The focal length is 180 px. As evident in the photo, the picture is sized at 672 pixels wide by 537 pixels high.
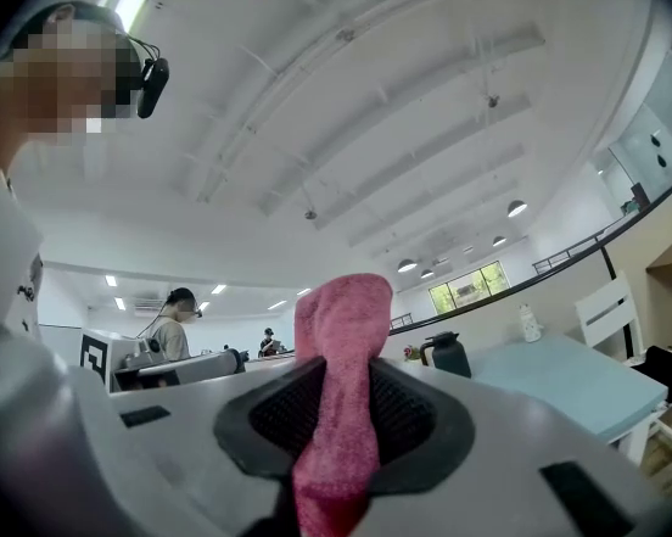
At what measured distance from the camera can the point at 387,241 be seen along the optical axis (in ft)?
19.418

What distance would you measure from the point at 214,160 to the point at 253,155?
22.21 inches

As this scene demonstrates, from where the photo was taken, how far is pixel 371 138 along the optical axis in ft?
8.393

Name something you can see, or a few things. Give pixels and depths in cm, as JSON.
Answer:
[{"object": "pink cloth", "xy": [340, 404], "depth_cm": 9.1}]

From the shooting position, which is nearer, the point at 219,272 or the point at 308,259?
the point at 219,272

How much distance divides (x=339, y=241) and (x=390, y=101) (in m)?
3.614

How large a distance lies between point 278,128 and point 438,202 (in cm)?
429.2

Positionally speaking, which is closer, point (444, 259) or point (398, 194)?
point (398, 194)

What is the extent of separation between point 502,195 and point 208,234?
7493 millimetres

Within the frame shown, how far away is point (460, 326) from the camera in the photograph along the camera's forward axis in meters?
0.877

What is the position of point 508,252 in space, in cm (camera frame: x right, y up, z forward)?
(584.4, 51.5, 474.0)

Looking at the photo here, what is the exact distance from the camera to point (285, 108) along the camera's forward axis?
1.784 meters

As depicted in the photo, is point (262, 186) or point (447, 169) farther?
point (447, 169)

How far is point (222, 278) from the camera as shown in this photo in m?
2.547

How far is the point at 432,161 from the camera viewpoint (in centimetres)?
318.3

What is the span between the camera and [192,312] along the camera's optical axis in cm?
134.2

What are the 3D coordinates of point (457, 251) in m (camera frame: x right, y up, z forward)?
(4.305, 0.596, 5.727)

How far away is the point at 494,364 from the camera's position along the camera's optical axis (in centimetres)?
57.6
